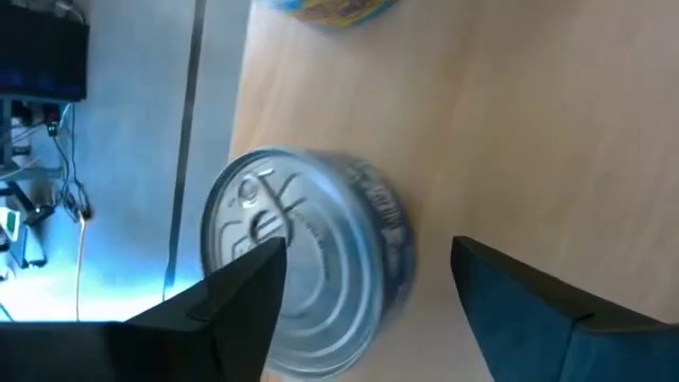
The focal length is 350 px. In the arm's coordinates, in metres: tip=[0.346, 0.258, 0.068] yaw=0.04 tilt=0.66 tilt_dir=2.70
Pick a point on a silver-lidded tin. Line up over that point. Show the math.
Silver-lidded tin: pixel (314, 197)
Where the gripper would land: (375, 253)
Error right in the image ≈ -0.019 m
Error up in the image ≈ 0.017 m
Image right, in the arm's axes = (cos(yaw), sin(yaw)) = (cos(0.04), sin(0.04)) = (0.999, 0.040)
Image up, in the arm's axes = (-sin(yaw), cos(yaw)) = (-0.040, 0.999)
Move = error right * image right + error up * image up = -0.019 * (0.999, 0.040) + 0.017 * (-0.040, 0.999) = (-0.020, 0.016) m
New position = tip + move = (0.346, 0.258) + (-0.020, 0.016) = (0.326, 0.274) m
Length of the move = sqrt((-0.020)^2 + 0.016^2) = 0.026 m
Lined up already (within 0.02 m)? 0.026 >= 0.02, so no
